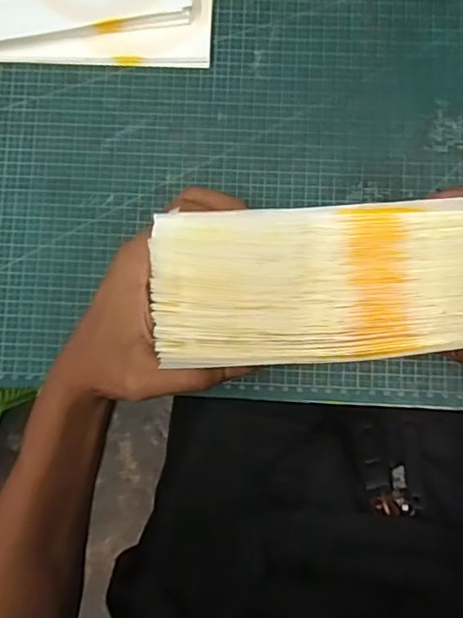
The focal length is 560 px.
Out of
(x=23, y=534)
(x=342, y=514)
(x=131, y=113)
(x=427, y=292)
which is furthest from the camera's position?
(x=342, y=514)

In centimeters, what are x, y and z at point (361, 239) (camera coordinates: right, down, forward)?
(6.6, -3.5, 27.2)

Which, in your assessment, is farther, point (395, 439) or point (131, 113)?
point (395, 439)

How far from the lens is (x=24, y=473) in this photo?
358 millimetres

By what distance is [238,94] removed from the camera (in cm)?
39.2

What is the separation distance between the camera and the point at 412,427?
1.649 ft

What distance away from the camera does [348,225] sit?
273mm

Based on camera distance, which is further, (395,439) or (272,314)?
(395,439)

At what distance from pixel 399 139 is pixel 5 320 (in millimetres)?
308

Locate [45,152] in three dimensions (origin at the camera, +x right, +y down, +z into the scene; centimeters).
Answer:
(-13.4, -11.5, 41.0)

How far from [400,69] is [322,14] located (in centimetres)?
7.1

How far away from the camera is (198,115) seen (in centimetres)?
39.7

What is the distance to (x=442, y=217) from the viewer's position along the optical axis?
27.0 cm

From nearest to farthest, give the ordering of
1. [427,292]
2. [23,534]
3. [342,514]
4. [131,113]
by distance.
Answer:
1. [427,292]
2. [23,534]
3. [131,113]
4. [342,514]

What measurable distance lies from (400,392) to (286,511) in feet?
0.468

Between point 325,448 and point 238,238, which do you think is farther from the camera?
point 325,448

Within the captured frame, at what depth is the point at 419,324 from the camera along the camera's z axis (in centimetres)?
27.2

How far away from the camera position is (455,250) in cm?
27.0

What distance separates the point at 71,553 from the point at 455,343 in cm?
27.7

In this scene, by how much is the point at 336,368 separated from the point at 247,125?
0.606 ft

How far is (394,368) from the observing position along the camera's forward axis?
384 mm

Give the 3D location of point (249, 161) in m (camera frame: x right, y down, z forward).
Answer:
(0.013, -0.106, 0.392)

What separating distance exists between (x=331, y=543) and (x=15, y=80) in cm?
42.0
